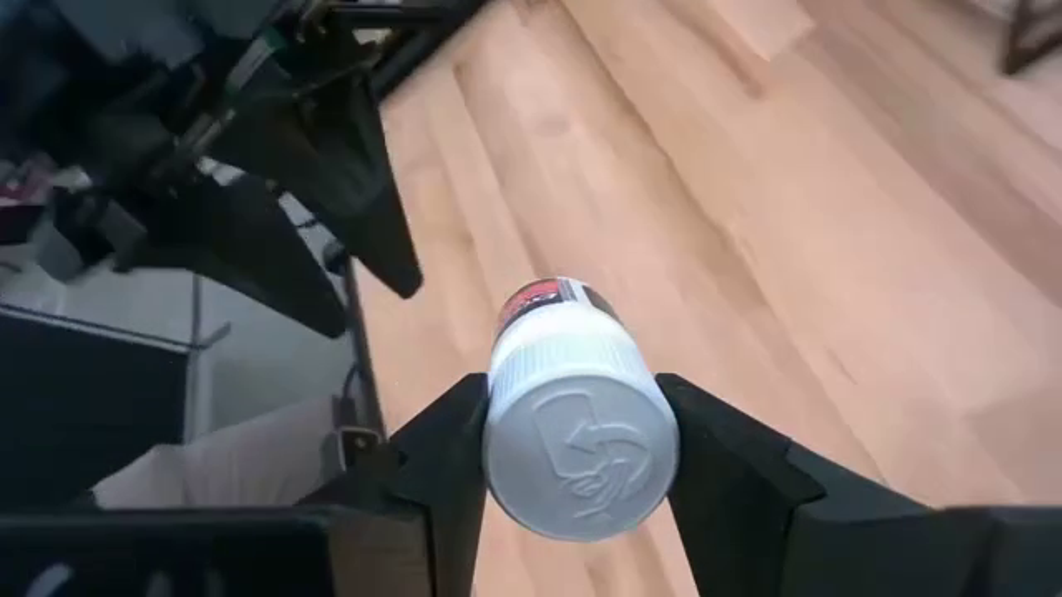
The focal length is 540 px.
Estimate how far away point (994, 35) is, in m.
0.318
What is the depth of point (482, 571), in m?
0.393
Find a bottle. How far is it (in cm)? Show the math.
Position in the image: (581, 431)
Edge pixels: (489, 403), (675, 416)
Apparent size = √((675 − 489)² + (416 − 403)²) = 186 px
True size ≈ 3.0 cm
Depth = focal length × true size ÷ apparent size = 540 × 3.0 ÷ 186 = 8.7 cm
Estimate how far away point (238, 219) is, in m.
0.204
